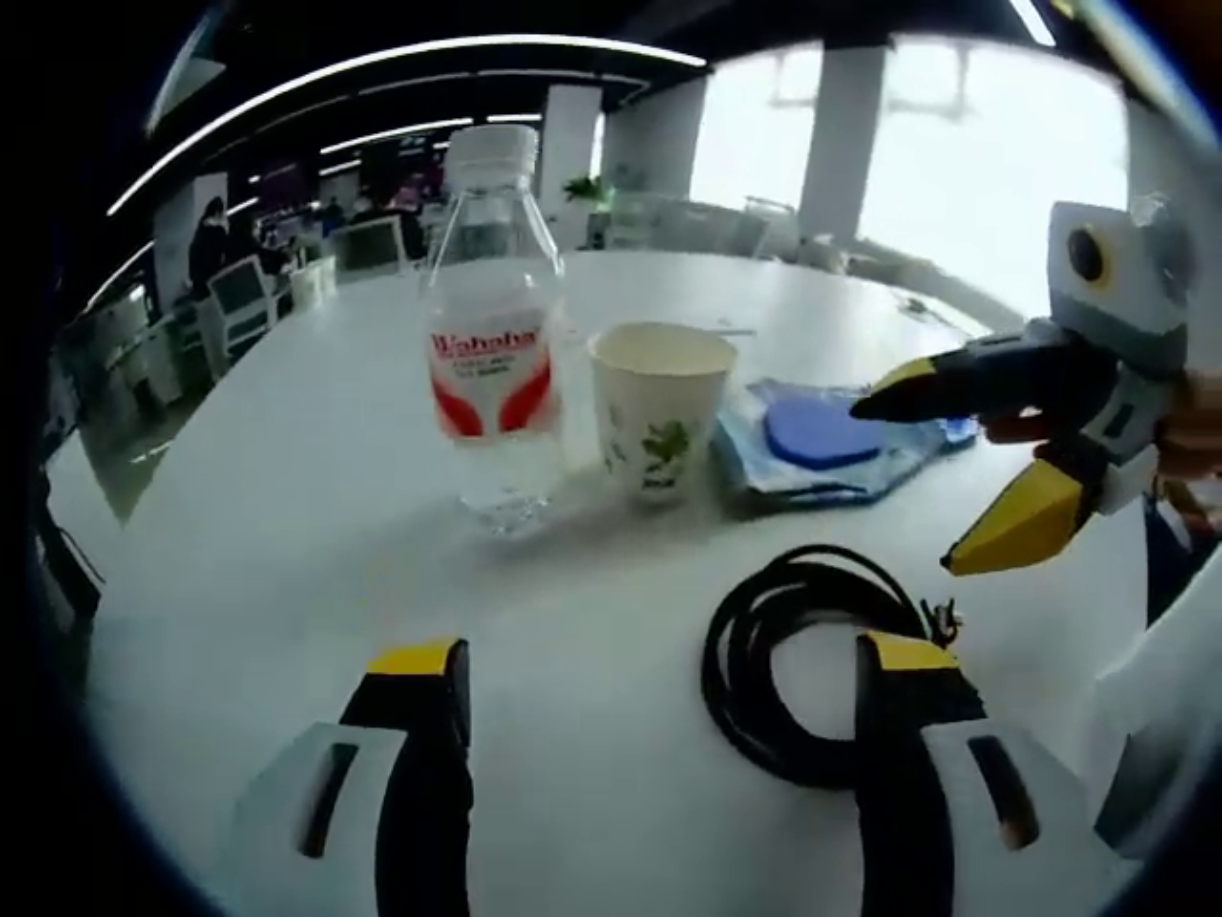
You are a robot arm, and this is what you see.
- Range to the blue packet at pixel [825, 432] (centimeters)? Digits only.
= 27.1
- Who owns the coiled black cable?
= The photo can't tell me who owns the cable.
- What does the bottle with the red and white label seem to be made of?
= It seems to be made of clear plastic.
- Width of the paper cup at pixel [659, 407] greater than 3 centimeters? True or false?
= True.
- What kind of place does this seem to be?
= An open office space
